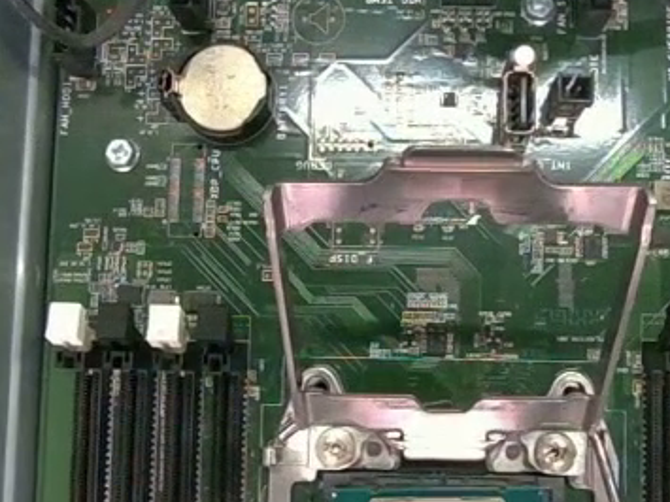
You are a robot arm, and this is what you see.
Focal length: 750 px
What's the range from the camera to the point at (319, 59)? Around 176 millimetres.
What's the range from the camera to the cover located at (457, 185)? Around 166 millimetres.
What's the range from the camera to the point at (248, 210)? Around 172 millimetres.
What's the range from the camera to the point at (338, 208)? Around 169 millimetres.
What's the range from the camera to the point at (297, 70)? Around 176 millimetres.
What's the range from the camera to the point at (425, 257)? Around 166 millimetres.
